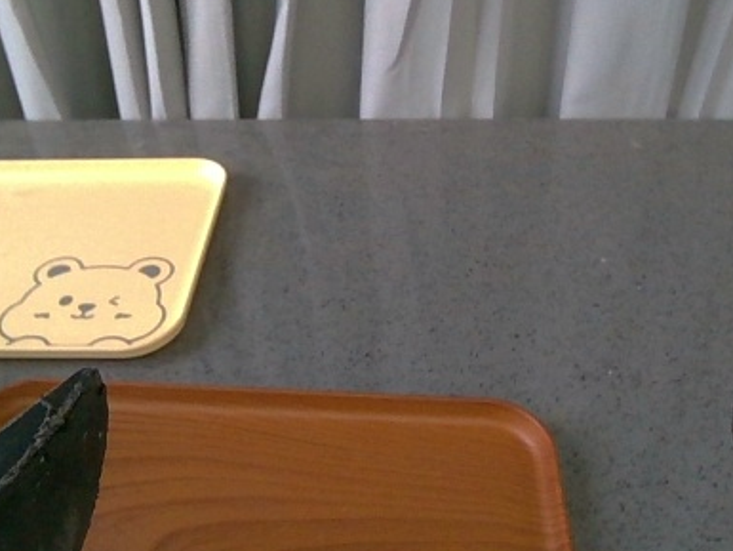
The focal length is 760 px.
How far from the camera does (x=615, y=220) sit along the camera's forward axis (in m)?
0.561

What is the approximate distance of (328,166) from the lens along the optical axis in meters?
0.629

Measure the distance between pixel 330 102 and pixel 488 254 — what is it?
0.845ft

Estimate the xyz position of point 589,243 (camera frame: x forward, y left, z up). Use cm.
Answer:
(53.7, -15.7, 2.3)

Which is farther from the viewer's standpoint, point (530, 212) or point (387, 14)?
point (387, 14)

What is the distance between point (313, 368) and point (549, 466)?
5.58 inches

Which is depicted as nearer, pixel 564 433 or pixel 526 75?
pixel 564 433

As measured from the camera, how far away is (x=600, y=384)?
43.0 cm

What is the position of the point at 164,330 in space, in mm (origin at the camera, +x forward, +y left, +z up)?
(463, 123, -33)

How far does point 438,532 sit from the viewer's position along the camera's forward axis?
35.6 centimetres

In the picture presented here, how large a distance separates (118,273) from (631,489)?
1.132 feet

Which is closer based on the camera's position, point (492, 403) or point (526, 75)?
point (492, 403)

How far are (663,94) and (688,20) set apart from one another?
0.221ft

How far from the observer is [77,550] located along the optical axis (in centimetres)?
9.2

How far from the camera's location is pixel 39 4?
25.35 inches

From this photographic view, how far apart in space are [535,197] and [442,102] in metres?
0.143

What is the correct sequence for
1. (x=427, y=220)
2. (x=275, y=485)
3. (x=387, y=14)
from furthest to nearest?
(x=387, y=14), (x=427, y=220), (x=275, y=485)

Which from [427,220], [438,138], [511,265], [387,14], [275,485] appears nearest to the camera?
[275,485]

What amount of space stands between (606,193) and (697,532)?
299 mm

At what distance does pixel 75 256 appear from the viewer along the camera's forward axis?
0.533 m

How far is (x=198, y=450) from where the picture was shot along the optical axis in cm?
39.5

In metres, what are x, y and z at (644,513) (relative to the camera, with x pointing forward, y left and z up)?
(0.364, -0.131, -0.111)

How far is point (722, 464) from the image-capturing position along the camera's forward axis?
1.269 ft
